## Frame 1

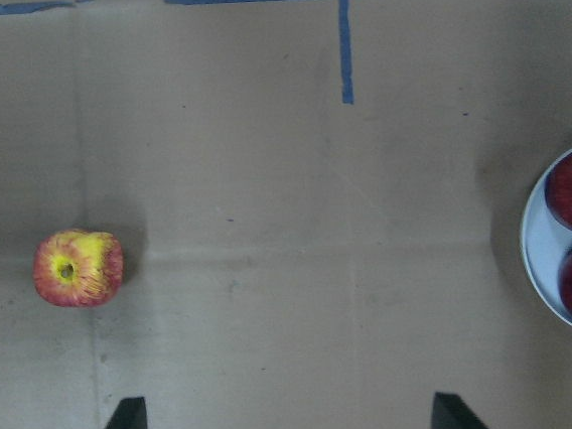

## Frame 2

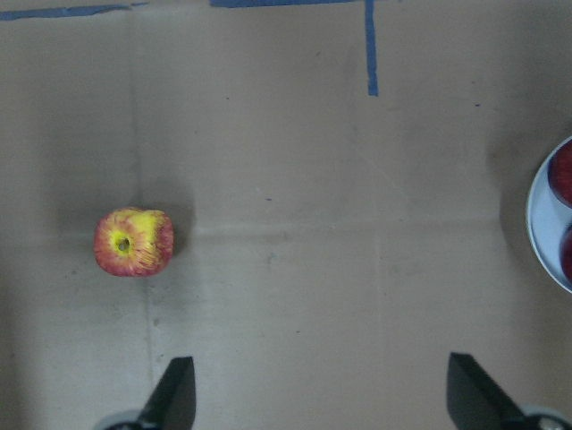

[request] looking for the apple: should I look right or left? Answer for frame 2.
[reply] left
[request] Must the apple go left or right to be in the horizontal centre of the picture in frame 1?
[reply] right
